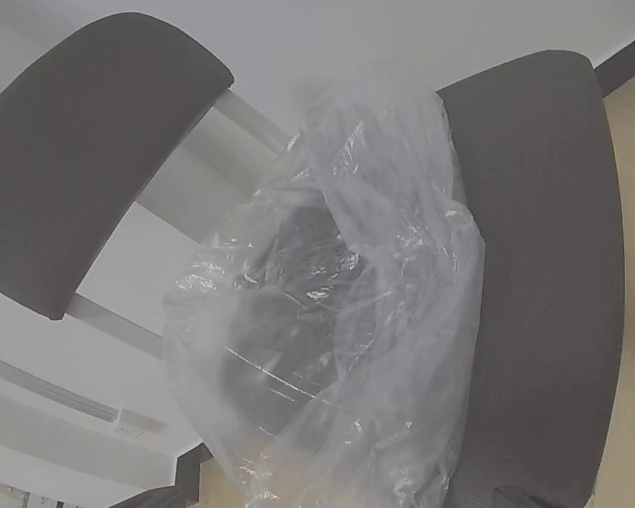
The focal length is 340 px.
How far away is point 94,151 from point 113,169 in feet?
0.10

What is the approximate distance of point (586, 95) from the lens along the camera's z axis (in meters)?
0.21

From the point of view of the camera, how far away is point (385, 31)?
624 millimetres

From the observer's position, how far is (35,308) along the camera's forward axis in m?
0.28

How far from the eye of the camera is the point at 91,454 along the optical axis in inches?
30.88

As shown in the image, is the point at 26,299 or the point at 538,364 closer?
the point at 538,364

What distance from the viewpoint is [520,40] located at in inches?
24.91

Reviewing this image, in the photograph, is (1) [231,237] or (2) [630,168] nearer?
(1) [231,237]

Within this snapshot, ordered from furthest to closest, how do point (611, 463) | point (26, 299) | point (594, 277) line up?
point (611, 463) > point (26, 299) > point (594, 277)

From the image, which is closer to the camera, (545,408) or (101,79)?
(545,408)

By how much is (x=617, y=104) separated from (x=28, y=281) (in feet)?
3.85

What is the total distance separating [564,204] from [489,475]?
150 mm

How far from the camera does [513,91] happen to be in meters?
0.26

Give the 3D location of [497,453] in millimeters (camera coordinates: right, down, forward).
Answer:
(75, 80, 113)

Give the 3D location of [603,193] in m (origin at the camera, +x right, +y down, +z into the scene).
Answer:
(0.157, -0.041, 0.155)

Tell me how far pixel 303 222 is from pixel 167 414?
0.81 metres

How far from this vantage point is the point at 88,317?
31.5cm

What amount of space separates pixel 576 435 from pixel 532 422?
0.02 metres

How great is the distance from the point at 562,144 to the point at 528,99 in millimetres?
74

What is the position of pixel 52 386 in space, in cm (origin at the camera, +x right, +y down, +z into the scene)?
(-69.3, 30.8, 70.3)

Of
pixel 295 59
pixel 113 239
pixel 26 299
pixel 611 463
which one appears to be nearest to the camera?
pixel 26 299

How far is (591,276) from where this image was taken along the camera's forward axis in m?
0.13

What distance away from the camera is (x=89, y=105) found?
0.34 m
